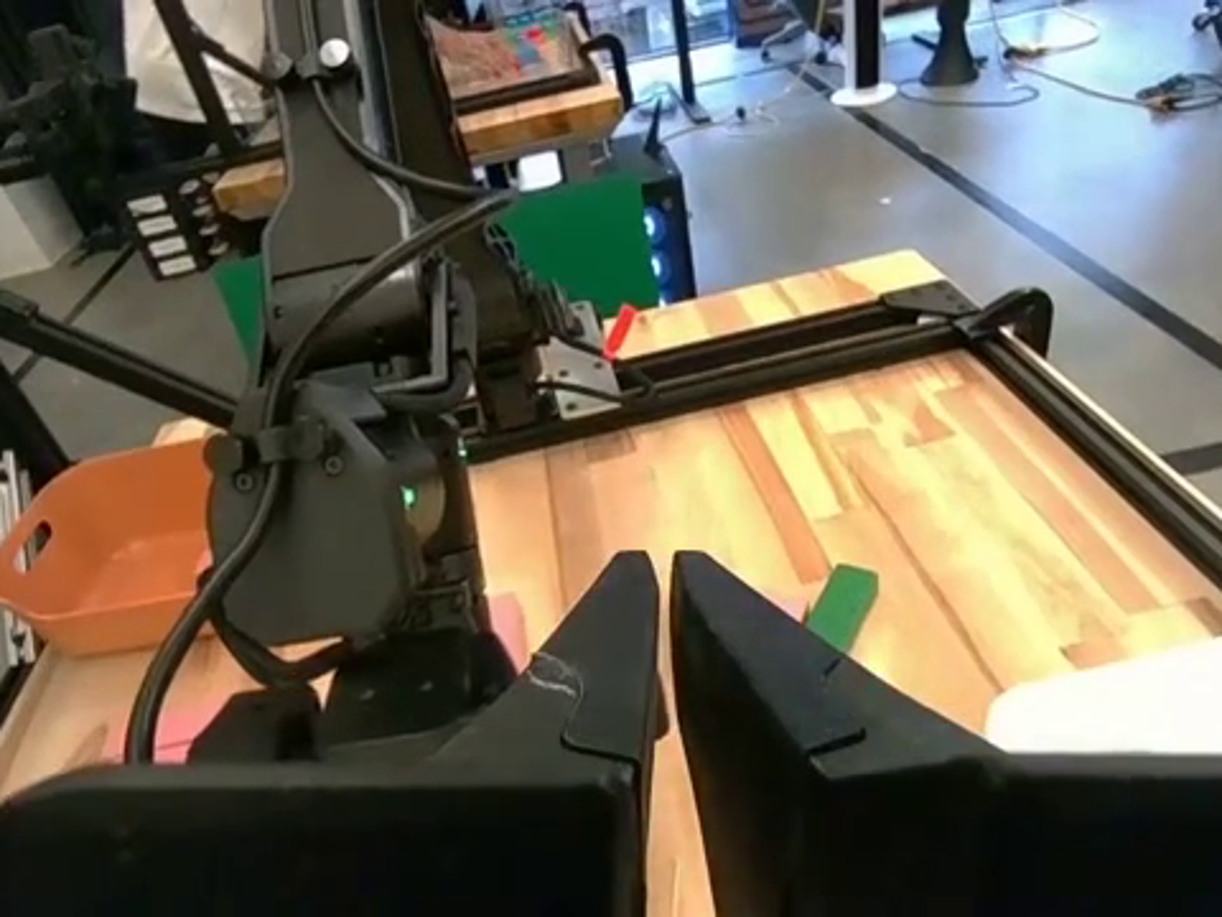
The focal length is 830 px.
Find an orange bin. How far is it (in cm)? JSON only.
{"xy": [110, 526], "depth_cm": 63.1}
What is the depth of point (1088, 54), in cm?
376.0
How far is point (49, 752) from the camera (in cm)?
50.2
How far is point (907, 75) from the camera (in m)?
4.093
